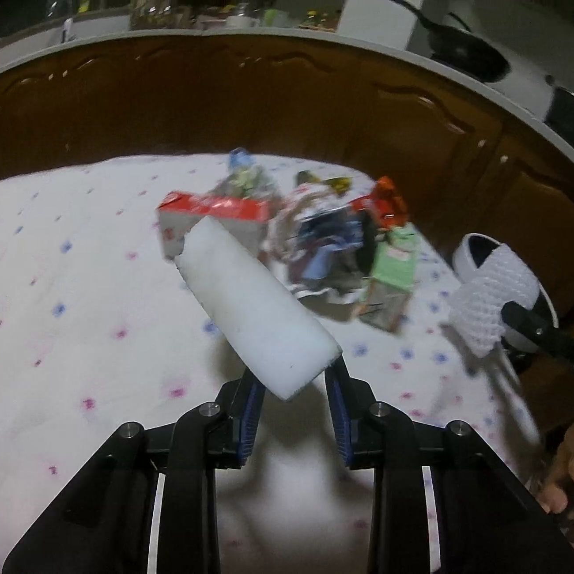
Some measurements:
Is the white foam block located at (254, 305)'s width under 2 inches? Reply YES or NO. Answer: YES
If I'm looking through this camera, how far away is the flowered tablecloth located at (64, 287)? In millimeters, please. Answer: 158
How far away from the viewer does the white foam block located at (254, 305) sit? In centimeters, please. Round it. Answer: 9
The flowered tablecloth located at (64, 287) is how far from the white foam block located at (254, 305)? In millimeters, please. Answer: 178
